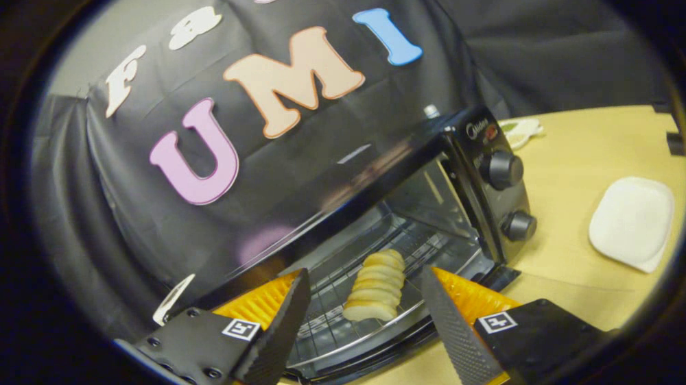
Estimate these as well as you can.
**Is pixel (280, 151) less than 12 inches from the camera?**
no

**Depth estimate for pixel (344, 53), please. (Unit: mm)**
It's roughly 572 millimetres from the lens.

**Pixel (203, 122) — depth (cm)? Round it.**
Depth: 54 centimetres.

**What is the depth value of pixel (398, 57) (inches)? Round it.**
Pixel (398, 57) sits about 24 inches away.

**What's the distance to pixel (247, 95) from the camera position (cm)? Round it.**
55 centimetres from the camera.

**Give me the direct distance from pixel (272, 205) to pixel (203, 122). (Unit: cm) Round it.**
The distance is about 36 centimetres.

